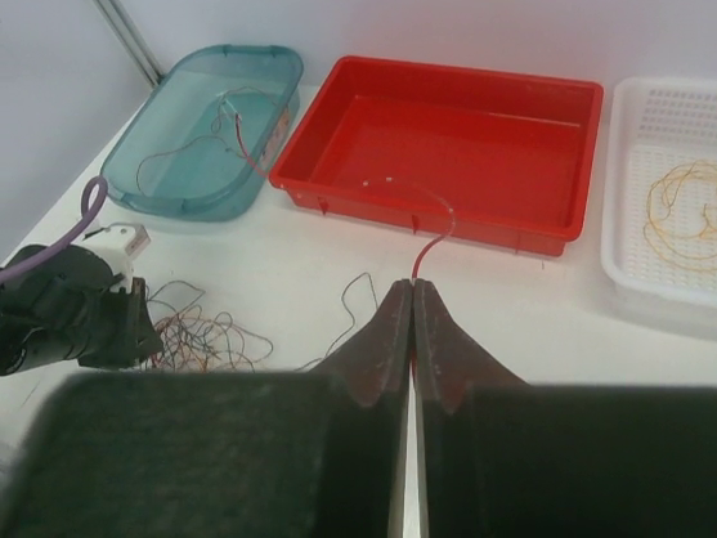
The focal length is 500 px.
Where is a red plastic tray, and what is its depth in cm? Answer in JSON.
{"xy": [493, 142], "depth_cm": 81.4}
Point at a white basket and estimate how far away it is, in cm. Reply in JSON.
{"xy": [671, 122], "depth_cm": 74.2}
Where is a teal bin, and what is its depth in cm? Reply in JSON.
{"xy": [193, 158], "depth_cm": 87.4}
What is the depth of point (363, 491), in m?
0.050
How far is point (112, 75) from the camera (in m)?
0.984
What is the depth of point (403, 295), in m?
0.127
